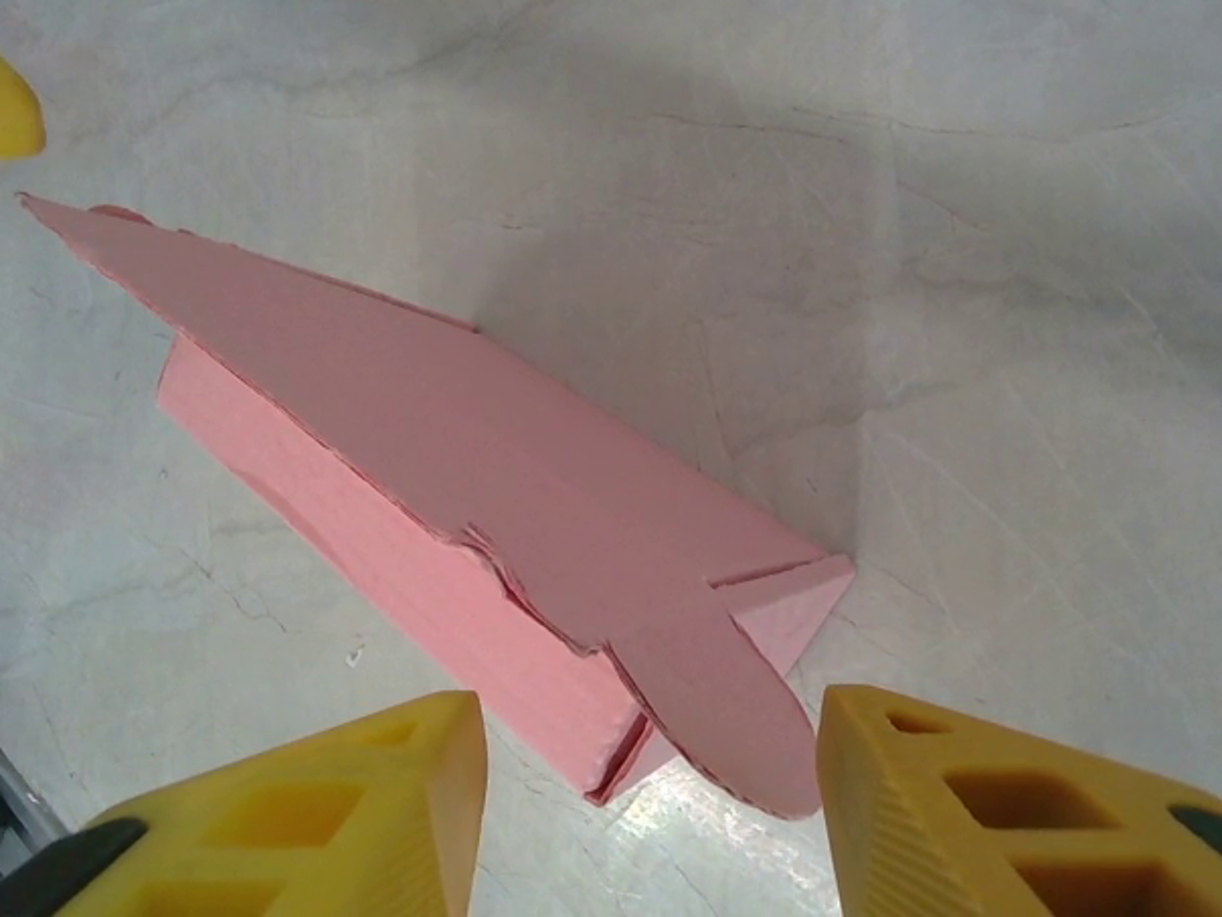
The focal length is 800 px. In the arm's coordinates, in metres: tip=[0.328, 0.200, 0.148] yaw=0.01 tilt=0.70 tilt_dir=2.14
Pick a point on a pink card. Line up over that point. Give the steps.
Pink card: at (652, 652)
Spot straight below the gripper: (670, 721)
Offset right in the image ~ -0.004 m
Offset up in the image ~ 0.008 m
Image right, in the arm's axes = (cos(yaw), sin(yaw)) = (cos(0.01), sin(0.01)) = (1.000, 0.010)
Image up, in the arm's axes = (-sin(yaw), cos(yaw)) = (-0.010, 1.000)
Move = offset right * image right + offset up * image up = -0.004 * (1.000, 0.010) + 0.008 * (-0.010, 1.000) = (-0.004, 0.008) m
Goal = tip + move = (0.328, 0.200) + (-0.004, 0.008) = (0.324, 0.208) m
Length of the move = sqrt((-0.004)**2 + 0.008**2) = 0.009 m
Lined up before moving (within 0.02 m)? 0.009 < 0.02, so yes
